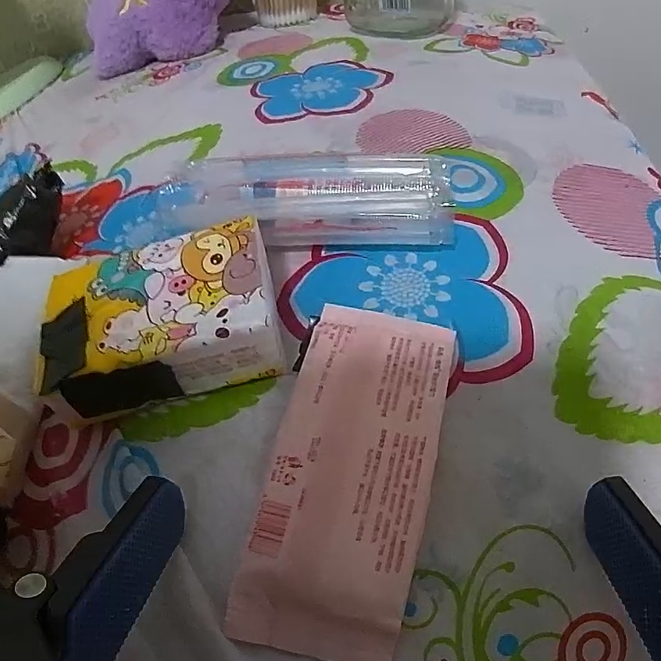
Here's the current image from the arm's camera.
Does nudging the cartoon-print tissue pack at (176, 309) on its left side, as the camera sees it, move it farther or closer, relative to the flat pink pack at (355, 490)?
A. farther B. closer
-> B
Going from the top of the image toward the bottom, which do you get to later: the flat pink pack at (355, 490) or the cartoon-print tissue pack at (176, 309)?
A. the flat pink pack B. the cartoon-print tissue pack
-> A
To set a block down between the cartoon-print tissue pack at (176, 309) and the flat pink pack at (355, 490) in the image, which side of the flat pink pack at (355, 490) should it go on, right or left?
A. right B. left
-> B
